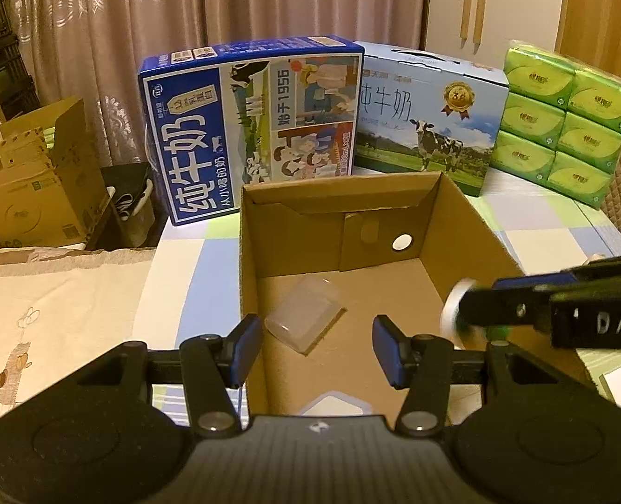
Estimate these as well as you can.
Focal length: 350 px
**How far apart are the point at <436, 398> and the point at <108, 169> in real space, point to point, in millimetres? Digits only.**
1723

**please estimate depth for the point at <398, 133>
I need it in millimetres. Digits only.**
521

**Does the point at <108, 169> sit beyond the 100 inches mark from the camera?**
No.

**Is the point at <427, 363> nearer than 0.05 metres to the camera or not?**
No.

